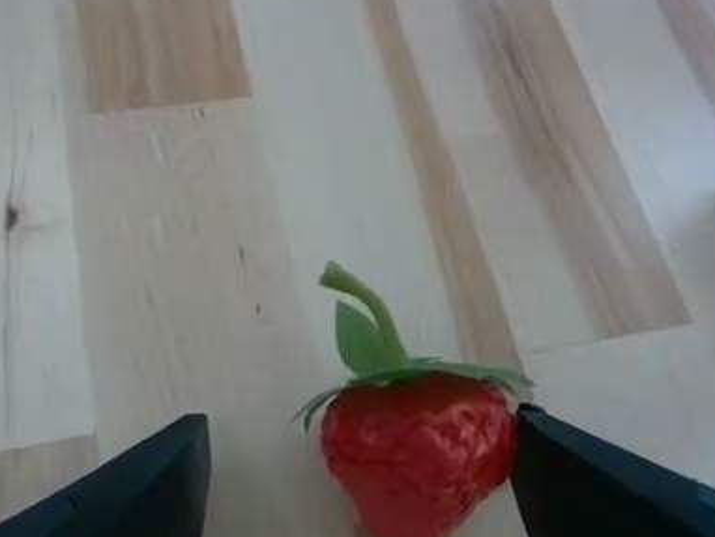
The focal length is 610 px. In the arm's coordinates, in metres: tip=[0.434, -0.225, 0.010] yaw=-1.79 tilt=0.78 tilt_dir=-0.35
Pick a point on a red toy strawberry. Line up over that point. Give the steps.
Red toy strawberry: pixel (416, 459)
Spot straight below the gripper: (355, 438)
Error right in the image ≈ 0.006 m
Error up in the image ≈ -0.008 m
Image right, in the arm's axes = (cos(yaw), sin(yaw)) = (cos(-1.79), sin(-1.79)) = (-0.217, -0.976)
Image up, in the arm's axes = (-sin(yaw), cos(yaw)) = (0.976, -0.217)
Move = error right × image right + error up × image up = 0.006 × (-0.217, -0.976) + (-0.008) × (0.976, -0.217) = (-0.009, -0.004) m
Target = tip + move = (0.434, -0.225) + (-0.009, -0.004) = (0.425, -0.229) m
Distance to move = √((-0.009)² + (-0.004)²) = 0.010 m
Lined up already (within 0.02 m)? 0.010 < 0.02, so yes
